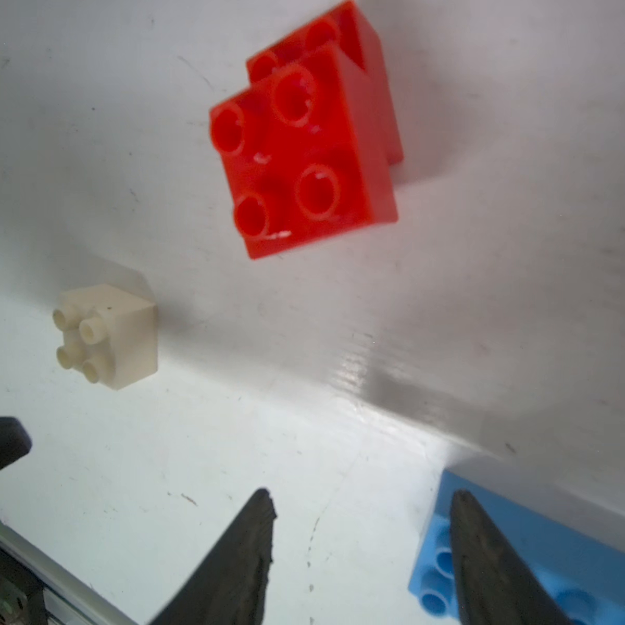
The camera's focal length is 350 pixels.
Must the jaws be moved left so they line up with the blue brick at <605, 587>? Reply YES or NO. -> NO
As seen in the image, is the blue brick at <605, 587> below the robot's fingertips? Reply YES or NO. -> YES
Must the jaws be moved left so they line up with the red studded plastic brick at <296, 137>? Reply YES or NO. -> YES
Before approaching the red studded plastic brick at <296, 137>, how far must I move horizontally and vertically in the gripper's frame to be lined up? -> left by 0.01 meters and up by 0.09 meters
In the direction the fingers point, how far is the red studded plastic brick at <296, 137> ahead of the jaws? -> approximately 0.02 meters
